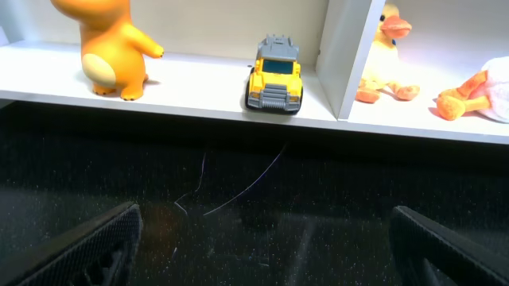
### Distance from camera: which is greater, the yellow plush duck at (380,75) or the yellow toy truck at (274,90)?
the yellow plush duck

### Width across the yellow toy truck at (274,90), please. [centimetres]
5.3 centimetres

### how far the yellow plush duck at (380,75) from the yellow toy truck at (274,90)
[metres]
0.161 metres

